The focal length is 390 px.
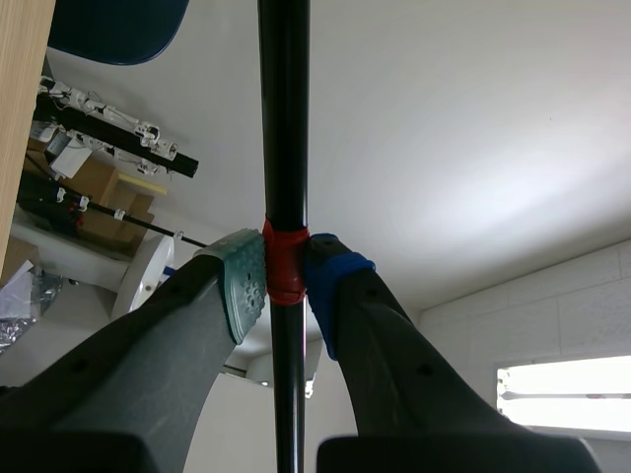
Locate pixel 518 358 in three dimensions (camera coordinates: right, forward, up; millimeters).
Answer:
(1016, 1975, -641)

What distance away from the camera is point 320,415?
277.3 centimetres

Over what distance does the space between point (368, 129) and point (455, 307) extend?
163.8cm

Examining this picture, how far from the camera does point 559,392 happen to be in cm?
168.7

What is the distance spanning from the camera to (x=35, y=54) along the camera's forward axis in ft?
1.20

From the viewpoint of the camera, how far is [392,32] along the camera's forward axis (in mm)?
1146

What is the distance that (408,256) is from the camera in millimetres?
2292

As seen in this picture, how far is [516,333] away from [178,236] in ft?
5.89

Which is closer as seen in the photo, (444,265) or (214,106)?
(214,106)

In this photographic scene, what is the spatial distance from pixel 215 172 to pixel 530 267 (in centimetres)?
175.8

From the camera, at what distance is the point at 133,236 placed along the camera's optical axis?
2327mm

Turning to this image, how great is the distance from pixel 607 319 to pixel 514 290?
584 mm

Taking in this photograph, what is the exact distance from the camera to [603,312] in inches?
64.89

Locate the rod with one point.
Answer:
(284, 118)

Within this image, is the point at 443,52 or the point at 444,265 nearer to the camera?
the point at 443,52

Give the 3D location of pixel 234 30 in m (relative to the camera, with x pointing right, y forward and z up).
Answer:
(-0.286, 1.255, 0.671)

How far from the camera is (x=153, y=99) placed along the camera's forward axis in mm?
1630

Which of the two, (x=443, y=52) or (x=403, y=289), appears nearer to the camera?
(x=443, y=52)
